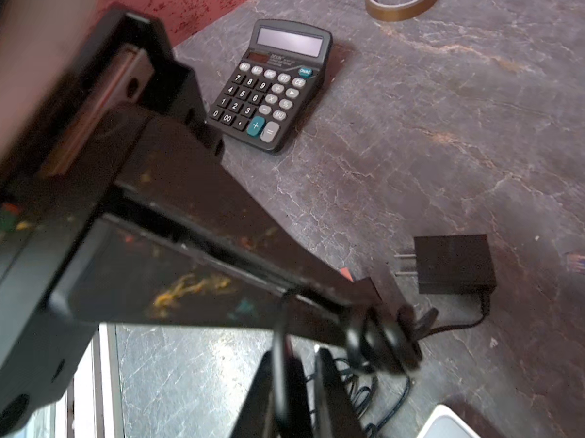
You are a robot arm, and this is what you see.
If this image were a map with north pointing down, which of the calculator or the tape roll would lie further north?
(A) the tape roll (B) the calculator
B
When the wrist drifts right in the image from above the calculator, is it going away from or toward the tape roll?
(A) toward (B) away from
A
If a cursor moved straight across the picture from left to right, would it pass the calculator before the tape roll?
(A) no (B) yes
B
